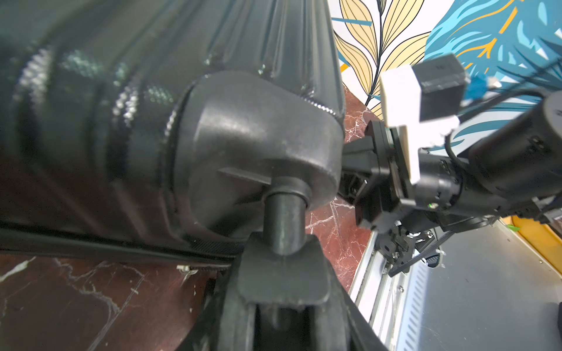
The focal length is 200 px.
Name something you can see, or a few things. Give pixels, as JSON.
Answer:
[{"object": "caster", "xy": [283, 280]}]

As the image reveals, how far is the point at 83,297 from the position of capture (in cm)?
19.0

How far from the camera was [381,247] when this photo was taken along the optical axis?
35.0 centimetres

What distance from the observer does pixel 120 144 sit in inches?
2.32

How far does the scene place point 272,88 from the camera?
0.246 feet

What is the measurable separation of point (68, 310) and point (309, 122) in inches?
10.67

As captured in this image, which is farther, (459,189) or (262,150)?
(459,189)

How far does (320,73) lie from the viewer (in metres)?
0.088

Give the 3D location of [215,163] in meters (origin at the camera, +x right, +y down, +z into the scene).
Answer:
(-0.023, -0.004, 0.069)

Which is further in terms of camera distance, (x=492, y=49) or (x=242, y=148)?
(x=492, y=49)

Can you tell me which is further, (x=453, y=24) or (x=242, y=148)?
(x=453, y=24)

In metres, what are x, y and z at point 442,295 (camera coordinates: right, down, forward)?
(0.299, 0.209, 0.363)

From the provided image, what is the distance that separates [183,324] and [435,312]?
40.2 centimetres

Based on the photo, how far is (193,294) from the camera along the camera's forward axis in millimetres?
223

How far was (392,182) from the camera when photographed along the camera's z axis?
0.192 meters

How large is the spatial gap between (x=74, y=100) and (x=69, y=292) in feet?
0.768

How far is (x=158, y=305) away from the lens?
20.7 cm

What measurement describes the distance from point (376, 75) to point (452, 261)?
19.02 inches
